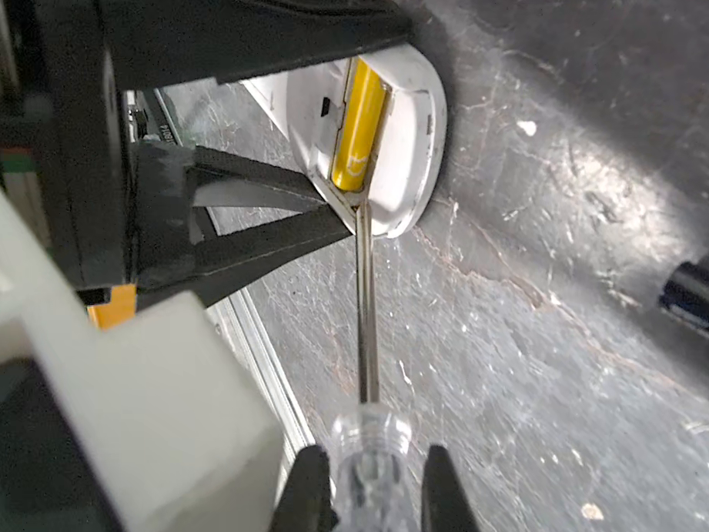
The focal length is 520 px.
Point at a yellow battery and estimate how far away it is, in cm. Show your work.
Pixel: (369, 92)
Endpoints: (345, 191), (372, 70)
Apparent size = √((372 − 345)² + (191 − 70)²) = 124 px
Actual size ≈ 3.8 cm
Distance from the camera = focal length × actual size ÷ apparent size = 520 × 3.8 ÷ 124 = 15.9 cm
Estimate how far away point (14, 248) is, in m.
0.072
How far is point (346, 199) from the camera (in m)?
0.166
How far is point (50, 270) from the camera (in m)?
0.071
